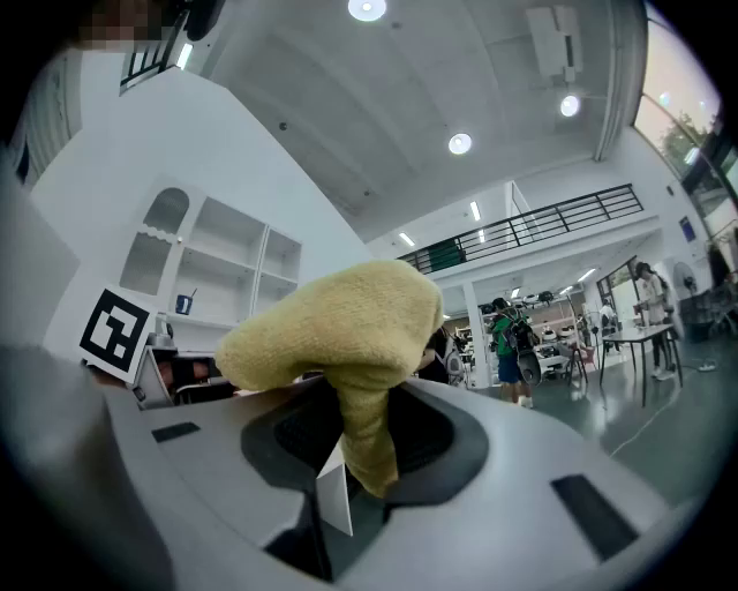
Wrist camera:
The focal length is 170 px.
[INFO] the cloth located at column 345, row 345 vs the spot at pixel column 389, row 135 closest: the cloth located at column 345, row 345
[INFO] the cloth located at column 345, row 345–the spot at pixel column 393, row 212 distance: 5.4m
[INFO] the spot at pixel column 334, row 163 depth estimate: 3.6m
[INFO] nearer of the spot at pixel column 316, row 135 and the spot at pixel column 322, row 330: the spot at pixel column 322, row 330
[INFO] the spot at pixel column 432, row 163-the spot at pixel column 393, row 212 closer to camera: the spot at pixel column 432, row 163
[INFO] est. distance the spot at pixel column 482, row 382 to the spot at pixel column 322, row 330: 4.2m
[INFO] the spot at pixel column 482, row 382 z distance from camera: 3.1m
